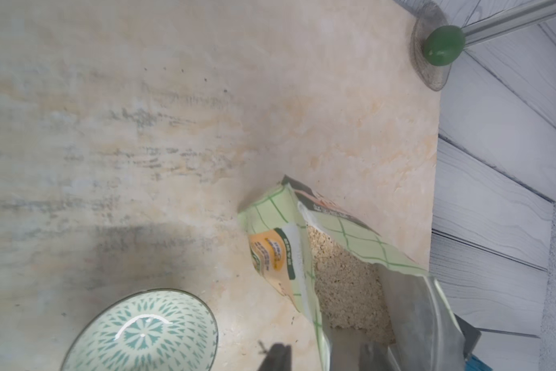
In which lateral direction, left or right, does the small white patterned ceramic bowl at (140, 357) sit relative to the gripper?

left

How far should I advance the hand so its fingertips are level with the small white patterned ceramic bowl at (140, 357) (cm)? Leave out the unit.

10.7

